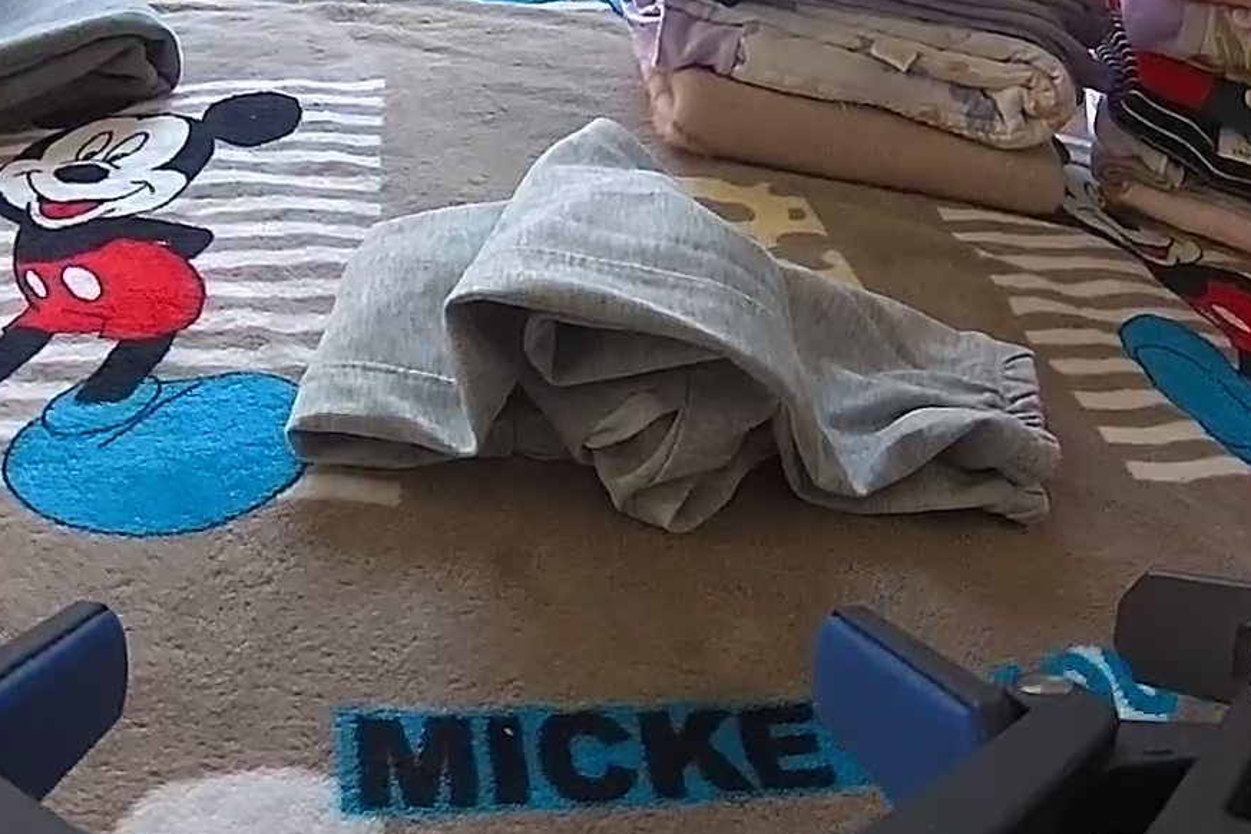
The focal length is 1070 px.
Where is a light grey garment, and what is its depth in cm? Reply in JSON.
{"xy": [591, 315], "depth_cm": 31.7}
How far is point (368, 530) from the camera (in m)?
0.34
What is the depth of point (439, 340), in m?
0.37
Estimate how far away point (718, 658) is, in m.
0.31
